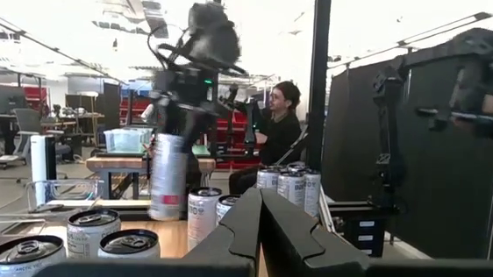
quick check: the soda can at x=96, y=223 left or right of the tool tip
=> left
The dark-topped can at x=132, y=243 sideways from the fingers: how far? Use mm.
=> left 113
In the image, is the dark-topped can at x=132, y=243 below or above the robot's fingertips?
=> below
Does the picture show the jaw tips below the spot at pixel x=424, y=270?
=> no
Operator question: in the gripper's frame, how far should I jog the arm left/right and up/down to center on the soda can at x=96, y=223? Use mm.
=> left 172; down 131
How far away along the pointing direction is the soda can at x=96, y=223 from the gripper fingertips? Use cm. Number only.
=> 17.8
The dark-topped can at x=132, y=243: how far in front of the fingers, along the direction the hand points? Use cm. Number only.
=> 13.4
